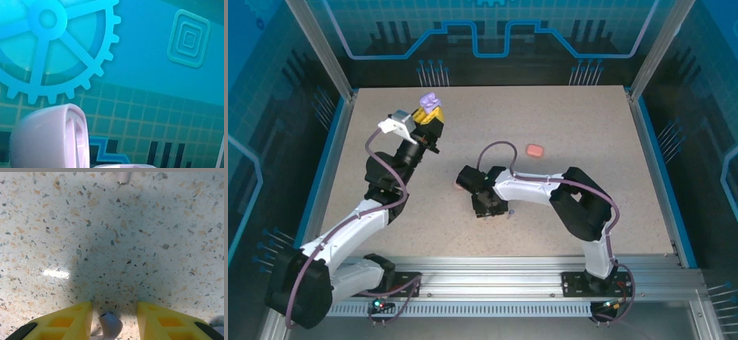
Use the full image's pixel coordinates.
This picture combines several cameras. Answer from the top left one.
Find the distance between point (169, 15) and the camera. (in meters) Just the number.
0.683
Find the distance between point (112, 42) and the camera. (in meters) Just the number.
0.620
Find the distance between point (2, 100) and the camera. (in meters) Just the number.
0.526
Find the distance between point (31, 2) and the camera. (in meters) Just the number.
0.532
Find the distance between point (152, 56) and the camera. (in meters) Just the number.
0.674
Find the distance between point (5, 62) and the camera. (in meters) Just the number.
0.521
